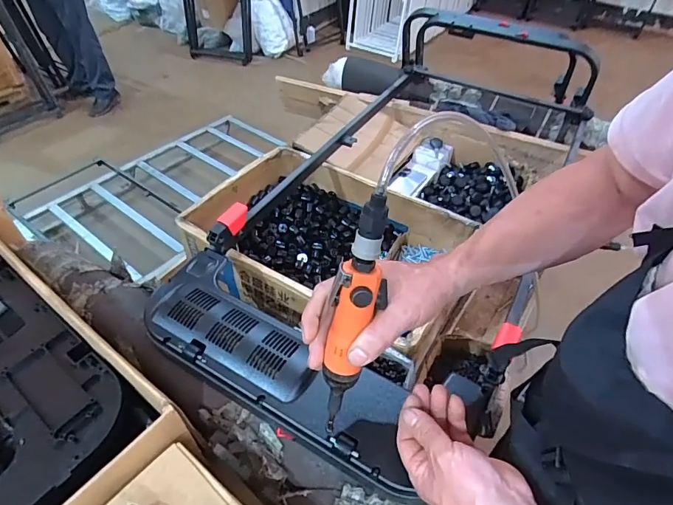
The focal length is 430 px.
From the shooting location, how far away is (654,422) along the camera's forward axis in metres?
0.25

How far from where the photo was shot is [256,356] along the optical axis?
1.824 ft

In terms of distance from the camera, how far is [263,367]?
1.793 ft

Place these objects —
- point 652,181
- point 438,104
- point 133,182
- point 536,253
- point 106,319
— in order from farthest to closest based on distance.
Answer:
point 133,182 > point 438,104 > point 106,319 > point 536,253 > point 652,181

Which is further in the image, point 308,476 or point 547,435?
point 308,476

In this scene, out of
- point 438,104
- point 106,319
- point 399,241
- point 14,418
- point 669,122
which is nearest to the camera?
point 669,122

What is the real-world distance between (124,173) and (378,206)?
7.367 feet

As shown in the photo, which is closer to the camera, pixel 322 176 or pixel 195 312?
pixel 195 312

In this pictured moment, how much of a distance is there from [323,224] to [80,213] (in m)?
1.76

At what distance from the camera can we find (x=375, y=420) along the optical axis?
51.3 cm

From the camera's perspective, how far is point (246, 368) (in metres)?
0.55

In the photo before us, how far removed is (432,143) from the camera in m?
1.15

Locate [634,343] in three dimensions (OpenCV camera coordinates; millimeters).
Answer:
(225, 69, 322)

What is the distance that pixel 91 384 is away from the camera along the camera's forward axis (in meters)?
0.53

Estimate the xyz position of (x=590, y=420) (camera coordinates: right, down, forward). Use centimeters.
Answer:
(17.8, 11.8, 30.0)

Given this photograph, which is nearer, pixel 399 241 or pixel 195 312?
pixel 195 312

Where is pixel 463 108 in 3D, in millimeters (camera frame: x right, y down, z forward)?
(349, -393, 1169)

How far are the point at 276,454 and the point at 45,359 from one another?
1.060 feet

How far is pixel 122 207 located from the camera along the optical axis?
2.04 metres

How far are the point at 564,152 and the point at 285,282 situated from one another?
79.0 cm

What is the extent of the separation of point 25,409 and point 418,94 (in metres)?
1.15

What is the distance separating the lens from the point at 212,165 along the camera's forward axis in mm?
2399

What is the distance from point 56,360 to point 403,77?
1.03 meters
